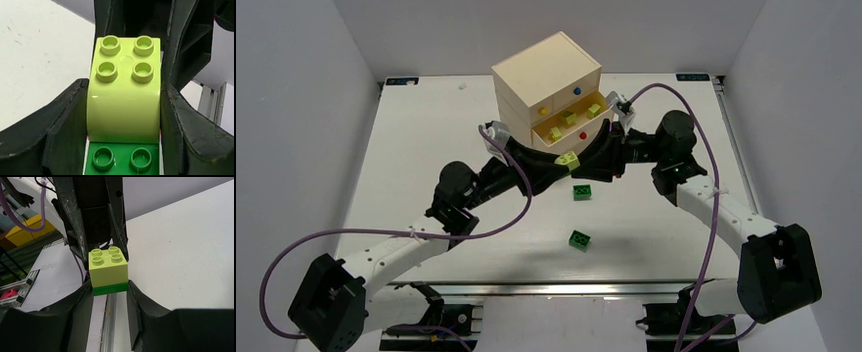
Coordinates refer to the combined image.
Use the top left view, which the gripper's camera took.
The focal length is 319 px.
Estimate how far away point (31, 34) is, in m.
0.626
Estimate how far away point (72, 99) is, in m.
0.118
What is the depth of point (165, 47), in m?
0.177
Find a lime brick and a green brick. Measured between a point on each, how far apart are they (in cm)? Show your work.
Lime brick: pixel (124, 86), depth ≈ 13.7 cm
Green brick: pixel (121, 163), depth ≈ 13.3 cm
Gap in the image plane ≈ 3.2 cm
Depth gap = 13.7 - 13.3 = 0.4 cm
Total distance = √(gap in the image plane² + depth gap²) = √(3.2² + 0.4²) = 3.2 cm
